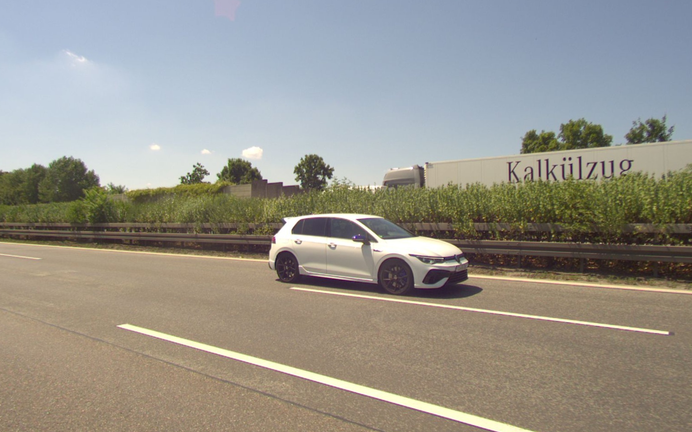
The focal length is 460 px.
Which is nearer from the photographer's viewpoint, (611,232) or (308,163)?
(611,232)

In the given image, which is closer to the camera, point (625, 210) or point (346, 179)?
point (625, 210)

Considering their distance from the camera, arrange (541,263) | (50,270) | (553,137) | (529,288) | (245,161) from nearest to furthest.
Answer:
1. (529,288)
2. (541,263)
3. (50,270)
4. (553,137)
5. (245,161)

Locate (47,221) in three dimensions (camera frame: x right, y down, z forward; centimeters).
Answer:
(-1730, 31, 2548)

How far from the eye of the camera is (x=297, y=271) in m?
9.43

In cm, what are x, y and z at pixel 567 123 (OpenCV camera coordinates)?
(1542, -629, 3277)

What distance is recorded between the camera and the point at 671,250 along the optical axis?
925 centimetres

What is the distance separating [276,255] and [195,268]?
11.4 feet

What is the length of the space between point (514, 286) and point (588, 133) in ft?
88.3

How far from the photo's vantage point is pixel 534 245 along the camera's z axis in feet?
35.0

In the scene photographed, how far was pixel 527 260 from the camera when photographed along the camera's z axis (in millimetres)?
11249

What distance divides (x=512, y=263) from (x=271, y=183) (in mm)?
34099

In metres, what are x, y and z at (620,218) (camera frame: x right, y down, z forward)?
(5.57, 0.05, 9.64)

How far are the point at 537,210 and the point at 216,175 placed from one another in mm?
46065

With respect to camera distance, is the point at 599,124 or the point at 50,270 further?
the point at 599,124

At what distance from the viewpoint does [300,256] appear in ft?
31.1

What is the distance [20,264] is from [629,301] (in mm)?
16051

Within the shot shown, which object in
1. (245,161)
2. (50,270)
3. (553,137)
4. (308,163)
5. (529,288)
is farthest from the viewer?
(245,161)

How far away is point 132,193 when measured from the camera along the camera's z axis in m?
56.5

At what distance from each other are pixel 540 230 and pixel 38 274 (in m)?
13.2

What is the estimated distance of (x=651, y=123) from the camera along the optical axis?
28.2m

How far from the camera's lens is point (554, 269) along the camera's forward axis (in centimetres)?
1064

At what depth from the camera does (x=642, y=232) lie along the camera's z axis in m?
10.1
